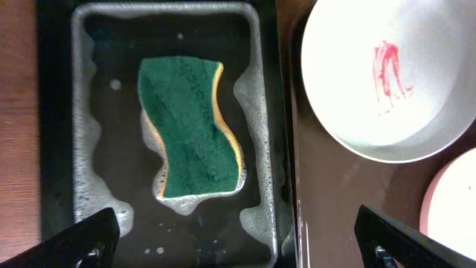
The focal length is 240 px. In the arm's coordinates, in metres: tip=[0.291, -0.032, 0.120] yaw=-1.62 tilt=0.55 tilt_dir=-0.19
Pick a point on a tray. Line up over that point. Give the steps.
Tray: pixel (327, 194)
Going straight down, the gripper lands at: (224, 183)
Gap right in the picture ≈ 0.100 m
Gap up in the picture ≈ -0.011 m
Picture right, in the arm's axes = (cos(yaw), sin(yaw)) = (cos(-1.62), sin(-1.62)) = (-0.049, -0.999)
Picture up, in the arm's axes = (-sin(yaw), cos(yaw)) = (0.999, -0.049)
Move = gap right × picture right + gap up × picture up = 0.100 × (-0.049, -0.999) + (-0.011) × (0.999, -0.049) = (-0.016, -0.099) m
Target = tip + move = (0.291, -0.032) + (-0.016, -0.099) = (0.275, -0.131) m
Distance to move = √((-0.016)² + (-0.099)²) = 0.100 m
Lined up to begin with (within 0.02 m)? 0.100 ≥ 0.02, so no
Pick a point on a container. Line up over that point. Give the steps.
Container: pixel (56, 112)
Going straight down, the gripper lands at: (224, 183)
Gap right in the picture ≈ -0.149 m
Gap up in the picture ≈ 0.062 m
Picture right, in the arm's axes = (cos(yaw), sin(yaw)) = (cos(-1.62), sin(-1.62)) = (-0.049, -0.999)
Picture up, in the arm's axes = (-sin(yaw), cos(yaw)) = (0.999, -0.049)
Move = gap right × picture right + gap up × picture up = -0.149 × (-0.049, -0.999) + 0.062 × (0.999, -0.049) = (0.069, 0.146) m
Target = tip + move = (0.291, -0.032) + (0.069, 0.146) = (0.360, 0.114) m
Distance to move = √(0.069² + 0.146²) = 0.161 m
Lined up to begin with (within 0.02 m)? 0.161 ≥ 0.02, so no
